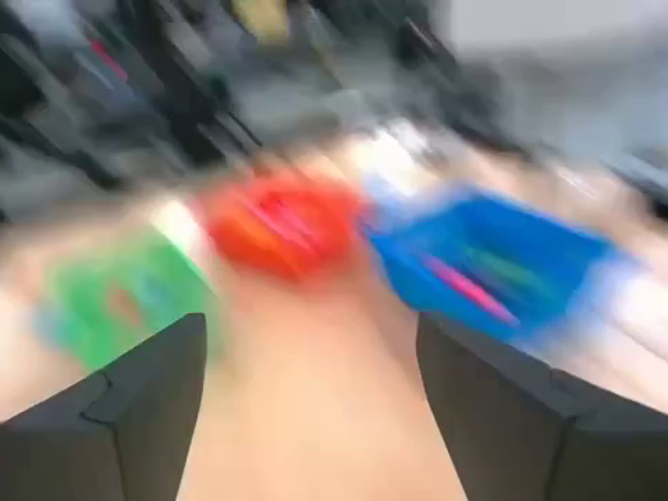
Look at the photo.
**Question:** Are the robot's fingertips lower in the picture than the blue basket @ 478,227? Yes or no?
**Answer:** Yes.

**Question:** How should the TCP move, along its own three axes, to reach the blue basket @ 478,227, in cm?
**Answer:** Using the gripper's own axes, the move from the fingertips to the blue basket @ 478,227 is 17.2 cm to the right, 6.2 cm down and 28.5 cm forward.

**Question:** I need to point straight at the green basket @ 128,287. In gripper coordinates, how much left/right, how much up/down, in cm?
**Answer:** Go 15.6 cm to the left and 13.8 cm down.

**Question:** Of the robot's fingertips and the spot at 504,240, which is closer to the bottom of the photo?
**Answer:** The robot's fingertips are closer to the bottom edge than the spot at 504,240.

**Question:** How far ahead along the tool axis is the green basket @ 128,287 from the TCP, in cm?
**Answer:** About 32.2 cm, forward only.

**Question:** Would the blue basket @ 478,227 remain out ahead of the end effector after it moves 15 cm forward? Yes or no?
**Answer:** Yes

